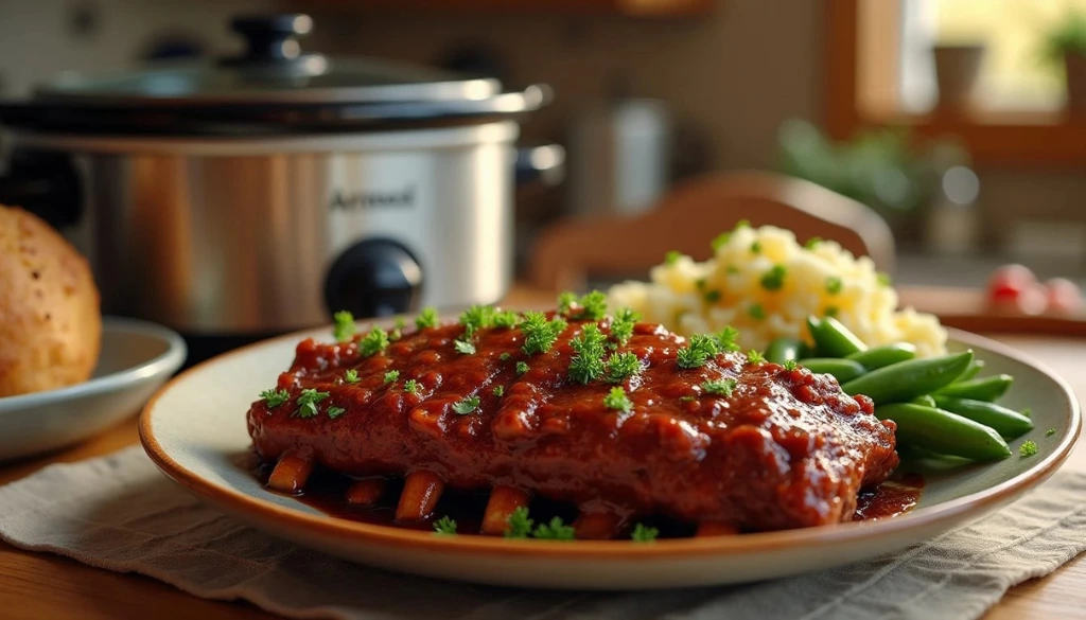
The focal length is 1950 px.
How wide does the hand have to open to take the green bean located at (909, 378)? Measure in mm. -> 12 millimeters
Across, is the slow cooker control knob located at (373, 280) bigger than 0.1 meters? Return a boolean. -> false
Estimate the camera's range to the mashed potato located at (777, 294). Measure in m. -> 0.764 meters
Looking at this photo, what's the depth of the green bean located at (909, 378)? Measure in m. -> 0.658 meters
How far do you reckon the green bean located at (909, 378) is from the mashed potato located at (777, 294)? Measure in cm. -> 11.5 centimeters
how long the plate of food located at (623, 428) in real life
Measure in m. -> 0.282 meters
